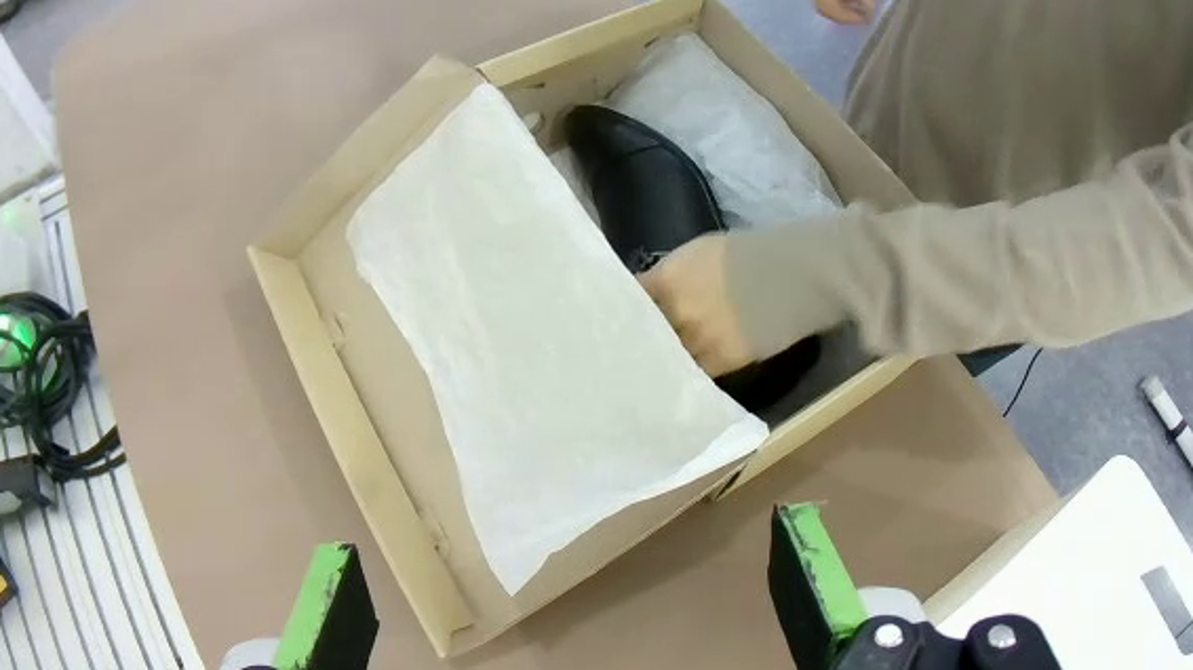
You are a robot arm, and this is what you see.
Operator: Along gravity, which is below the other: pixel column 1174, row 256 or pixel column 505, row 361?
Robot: Pixel column 505, row 361
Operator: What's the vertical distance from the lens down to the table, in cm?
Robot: 50.9 cm
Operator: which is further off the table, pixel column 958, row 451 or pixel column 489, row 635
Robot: Pixel column 489, row 635
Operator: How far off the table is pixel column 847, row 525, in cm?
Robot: 0.0 cm
